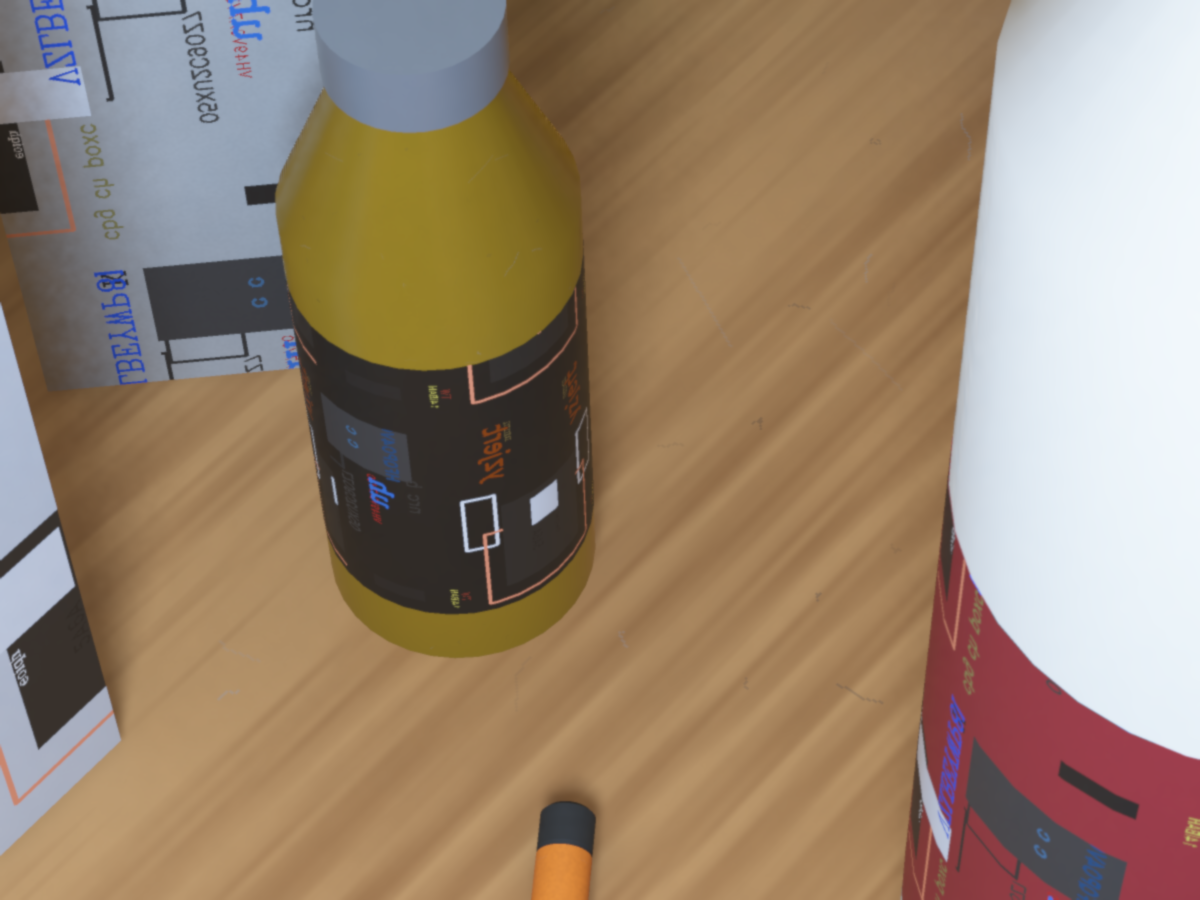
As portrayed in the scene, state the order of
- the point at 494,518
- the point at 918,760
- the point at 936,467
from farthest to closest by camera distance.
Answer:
1. the point at 936,467
2. the point at 494,518
3. the point at 918,760

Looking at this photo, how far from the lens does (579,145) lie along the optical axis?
2.205 feet

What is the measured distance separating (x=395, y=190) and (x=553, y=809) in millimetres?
125

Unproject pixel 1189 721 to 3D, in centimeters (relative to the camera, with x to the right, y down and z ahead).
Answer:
(7.3, 3.4, 39.7)

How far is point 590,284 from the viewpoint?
650mm

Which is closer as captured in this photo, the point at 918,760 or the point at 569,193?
the point at 918,760

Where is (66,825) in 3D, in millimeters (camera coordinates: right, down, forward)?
(-97, 68, 578)

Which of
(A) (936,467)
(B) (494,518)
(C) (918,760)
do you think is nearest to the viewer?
(C) (918,760)

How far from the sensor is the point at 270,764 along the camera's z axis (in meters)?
0.584

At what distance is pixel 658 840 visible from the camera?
0.573m

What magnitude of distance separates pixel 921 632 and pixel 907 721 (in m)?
0.020

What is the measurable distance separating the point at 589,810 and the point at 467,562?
0.162 ft

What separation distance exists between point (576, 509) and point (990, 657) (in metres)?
0.170

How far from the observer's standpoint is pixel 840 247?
2.146ft

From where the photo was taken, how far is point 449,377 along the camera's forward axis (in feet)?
1.731

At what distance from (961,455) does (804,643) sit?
0.188 meters

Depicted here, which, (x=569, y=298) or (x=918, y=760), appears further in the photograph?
(x=569, y=298)

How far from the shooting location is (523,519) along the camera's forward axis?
567 millimetres

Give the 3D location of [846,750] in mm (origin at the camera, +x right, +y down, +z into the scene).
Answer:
(45, 55, 584)

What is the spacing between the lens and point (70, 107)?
0.571 m

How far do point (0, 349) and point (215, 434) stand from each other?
0.141 meters

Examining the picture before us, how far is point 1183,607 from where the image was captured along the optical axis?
37.9cm
